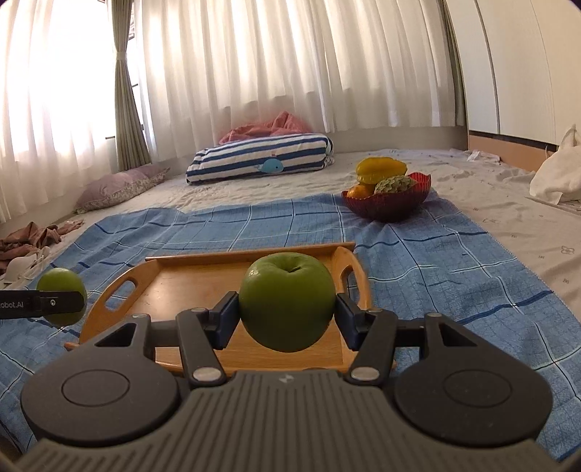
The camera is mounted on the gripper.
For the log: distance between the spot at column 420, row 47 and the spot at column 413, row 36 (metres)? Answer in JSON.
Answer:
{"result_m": 0.09}
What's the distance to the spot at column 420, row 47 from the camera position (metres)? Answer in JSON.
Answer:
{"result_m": 1.32}
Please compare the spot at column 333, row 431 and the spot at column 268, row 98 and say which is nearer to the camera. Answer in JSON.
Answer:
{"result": "spot at column 333, row 431"}
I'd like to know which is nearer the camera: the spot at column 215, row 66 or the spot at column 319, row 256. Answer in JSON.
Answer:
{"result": "spot at column 319, row 256"}
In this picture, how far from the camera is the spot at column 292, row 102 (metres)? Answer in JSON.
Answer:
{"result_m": 1.64}
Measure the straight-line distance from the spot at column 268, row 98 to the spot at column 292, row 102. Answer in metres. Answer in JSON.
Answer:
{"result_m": 0.16}
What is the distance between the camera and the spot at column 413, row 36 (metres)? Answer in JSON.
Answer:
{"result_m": 1.30}
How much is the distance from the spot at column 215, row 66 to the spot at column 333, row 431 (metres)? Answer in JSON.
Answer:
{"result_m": 1.97}
